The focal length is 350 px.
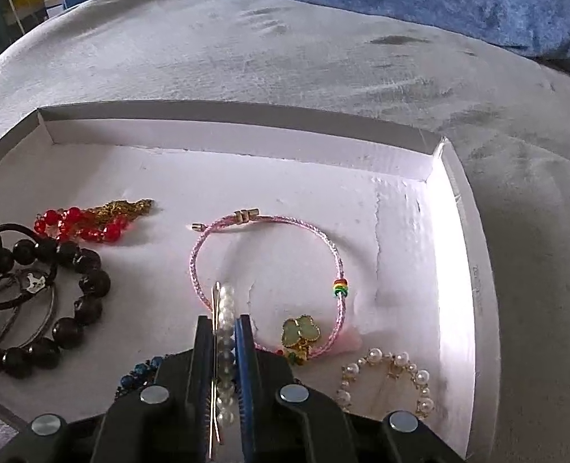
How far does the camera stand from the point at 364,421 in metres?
0.077

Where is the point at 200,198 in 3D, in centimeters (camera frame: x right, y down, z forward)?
(-4.7, -1.9, 19.1)

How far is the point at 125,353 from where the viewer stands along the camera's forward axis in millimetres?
129

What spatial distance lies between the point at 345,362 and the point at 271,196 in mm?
100

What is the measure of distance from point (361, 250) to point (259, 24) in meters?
0.415

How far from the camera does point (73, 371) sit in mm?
120

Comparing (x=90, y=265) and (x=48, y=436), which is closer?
(x=48, y=436)

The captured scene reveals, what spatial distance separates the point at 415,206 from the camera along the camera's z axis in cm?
19.1

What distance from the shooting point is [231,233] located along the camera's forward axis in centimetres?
17.5

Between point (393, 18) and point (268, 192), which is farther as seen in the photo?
point (393, 18)

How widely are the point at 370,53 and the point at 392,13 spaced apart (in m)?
0.392

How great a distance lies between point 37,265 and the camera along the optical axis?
0.153 m

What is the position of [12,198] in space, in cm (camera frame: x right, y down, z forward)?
(-19.1, -2.6, 19.0)

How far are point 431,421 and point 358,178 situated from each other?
13.8cm

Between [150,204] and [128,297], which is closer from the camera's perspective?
[128,297]

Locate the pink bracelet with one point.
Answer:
[264, 224]

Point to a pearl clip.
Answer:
(225, 308)

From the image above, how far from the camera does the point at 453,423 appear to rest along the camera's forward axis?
103 mm

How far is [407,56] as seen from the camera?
384 millimetres
